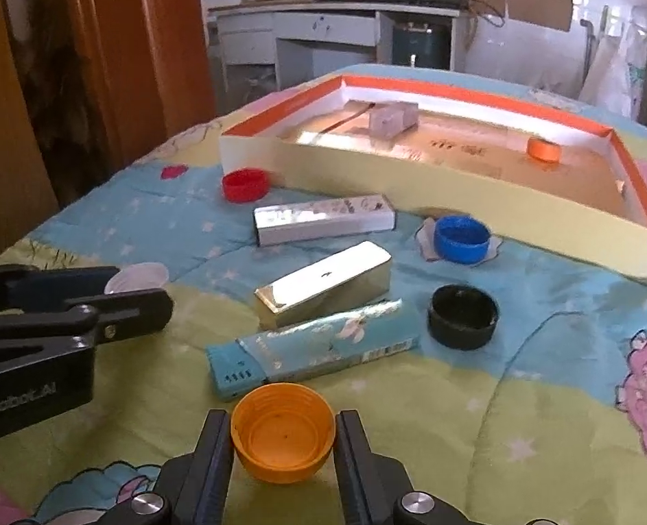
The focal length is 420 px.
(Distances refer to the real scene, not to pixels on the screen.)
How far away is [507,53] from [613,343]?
2.08m

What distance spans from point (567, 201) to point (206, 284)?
7.60 inches

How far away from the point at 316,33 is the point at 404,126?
5.323ft

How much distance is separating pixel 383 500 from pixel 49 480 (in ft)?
0.40

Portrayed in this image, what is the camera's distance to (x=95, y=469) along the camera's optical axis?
11.9cm

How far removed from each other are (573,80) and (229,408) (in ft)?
7.27

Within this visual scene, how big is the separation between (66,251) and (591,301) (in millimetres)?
295

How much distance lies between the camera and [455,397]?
0.14 m

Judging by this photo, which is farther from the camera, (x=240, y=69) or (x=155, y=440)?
(x=240, y=69)

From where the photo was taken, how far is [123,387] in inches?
5.85

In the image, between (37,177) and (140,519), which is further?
(37,177)

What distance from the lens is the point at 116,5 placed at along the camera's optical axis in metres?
0.28

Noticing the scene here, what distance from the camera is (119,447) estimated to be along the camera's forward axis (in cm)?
12.7

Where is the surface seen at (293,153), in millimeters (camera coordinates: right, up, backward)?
(-18, 69, -262)

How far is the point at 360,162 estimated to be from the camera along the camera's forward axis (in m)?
0.24

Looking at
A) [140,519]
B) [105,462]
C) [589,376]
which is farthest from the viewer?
[589,376]

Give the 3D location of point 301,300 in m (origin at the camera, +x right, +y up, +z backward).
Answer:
(-0.009, -0.015, -0.166)

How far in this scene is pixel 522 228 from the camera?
0.22 metres

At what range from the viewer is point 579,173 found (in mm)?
297

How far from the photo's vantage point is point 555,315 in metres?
0.18

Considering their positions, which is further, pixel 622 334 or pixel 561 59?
pixel 561 59

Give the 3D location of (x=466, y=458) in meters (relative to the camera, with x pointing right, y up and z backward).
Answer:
(0.049, -0.063, -0.123)

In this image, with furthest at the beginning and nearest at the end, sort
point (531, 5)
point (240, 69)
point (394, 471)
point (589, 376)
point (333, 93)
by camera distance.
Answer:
1. point (240, 69)
2. point (531, 5)
3. point (333, 93)
4. point (589, 376)
5. point (394, 471)
